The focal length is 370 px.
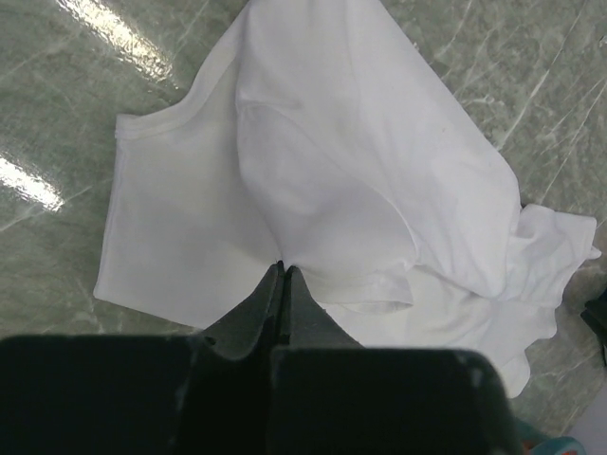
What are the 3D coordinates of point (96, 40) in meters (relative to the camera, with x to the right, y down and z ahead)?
(-0.114, -0.105, 0.203)

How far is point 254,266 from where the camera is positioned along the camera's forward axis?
0.29 m

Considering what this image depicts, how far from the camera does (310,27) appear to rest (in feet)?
0.77

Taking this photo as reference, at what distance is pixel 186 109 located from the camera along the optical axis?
0.23m

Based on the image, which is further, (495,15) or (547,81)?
(547,81)

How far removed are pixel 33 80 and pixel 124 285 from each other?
0.435ft

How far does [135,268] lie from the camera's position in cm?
25.1

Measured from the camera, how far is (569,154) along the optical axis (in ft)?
1.39

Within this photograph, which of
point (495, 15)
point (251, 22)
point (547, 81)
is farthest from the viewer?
point (547, 81)

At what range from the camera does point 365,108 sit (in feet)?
0.87

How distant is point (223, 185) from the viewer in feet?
0.85

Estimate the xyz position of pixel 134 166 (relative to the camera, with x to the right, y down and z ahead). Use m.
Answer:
(-0.105, -0.040, 0.231)

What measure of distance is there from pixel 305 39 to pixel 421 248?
19.7 centimetres

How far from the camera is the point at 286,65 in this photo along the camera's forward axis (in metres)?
0.24

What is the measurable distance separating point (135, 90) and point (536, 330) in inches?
21.14

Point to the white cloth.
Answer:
(313, 190)

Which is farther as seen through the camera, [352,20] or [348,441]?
[352,20]

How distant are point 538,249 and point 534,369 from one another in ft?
0.81
